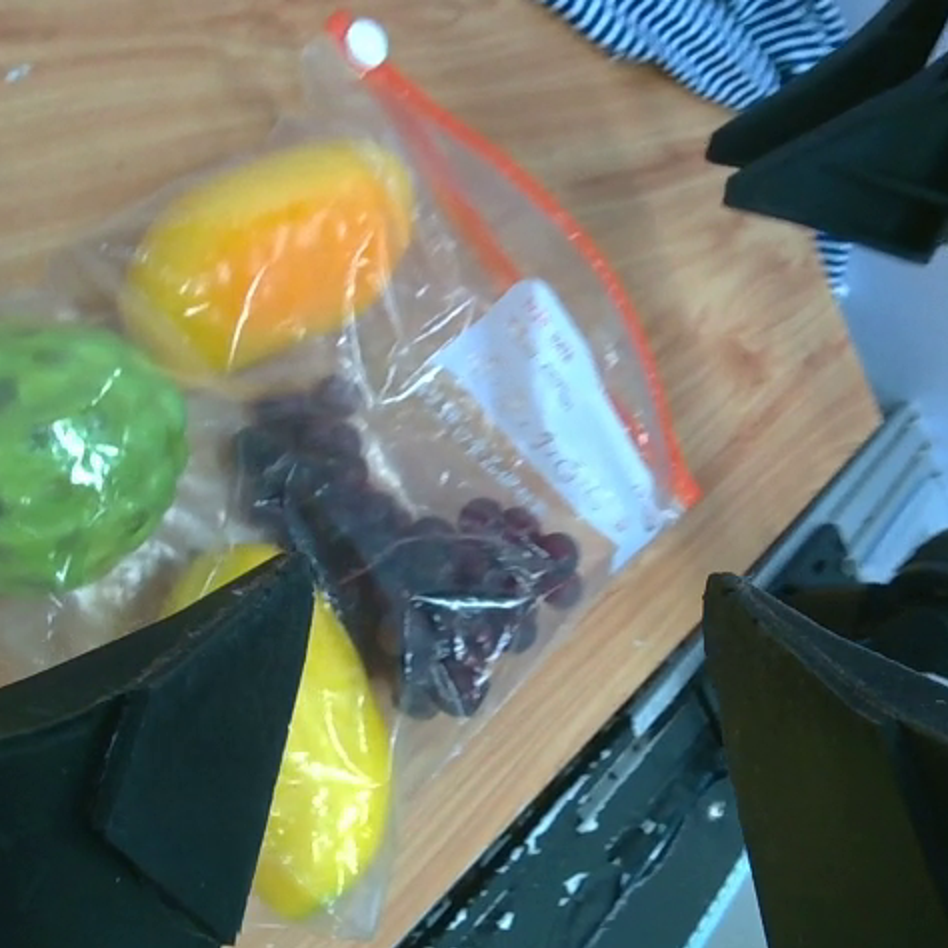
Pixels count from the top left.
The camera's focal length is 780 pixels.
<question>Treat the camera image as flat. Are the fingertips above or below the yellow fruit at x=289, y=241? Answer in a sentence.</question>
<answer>The fingertips appear below the yellow fruit at x=289, y=241 in the camera image.</answer>
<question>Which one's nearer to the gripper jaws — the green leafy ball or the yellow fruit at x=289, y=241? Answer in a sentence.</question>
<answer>Considering the green leafy ball and the yellow fruit at x=289, y=241, the one nearest the gripper tips turns out to be the green leafy ball.</answer>
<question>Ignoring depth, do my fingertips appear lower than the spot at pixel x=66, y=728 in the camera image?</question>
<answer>No.</answer>
